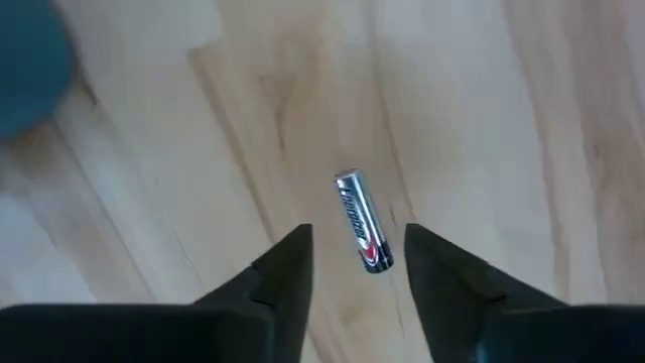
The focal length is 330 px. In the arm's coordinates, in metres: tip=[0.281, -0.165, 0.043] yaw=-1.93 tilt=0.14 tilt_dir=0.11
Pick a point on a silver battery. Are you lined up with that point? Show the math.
Silver battery: pixel (361, 222)
Going straight down, the gripper lands at: (355, 202)
Offset right in the picture ~ 0.003 m
Offset up in the picture ~ -0.010 m
Picture right, in the arm's axes = (cos(yaw), sin(yaw)) = (cos(-1.93), sin(-1.93)) = (-0.352, -0.936)
Picture up, in the arm's axes = (-sin(yaw), cos(yaw)) = (0.936, -0.352)
Move = offset right * picture right + offset up * picture up = 0.003 * (-0.352, -0.936) + (-0.010) * (0.936, -0.352) = (-0.010, 0.001) m
New position = tip + move = (0.281, -0.165) + (-0.010, 0.001) = (0.271, -0.164) m
Length of the move = sqrt((-0.010)**2 + 0.001**2) = 0.010 m
Lined up (within 0.02 m)? 0.010 < 0.02, so yes
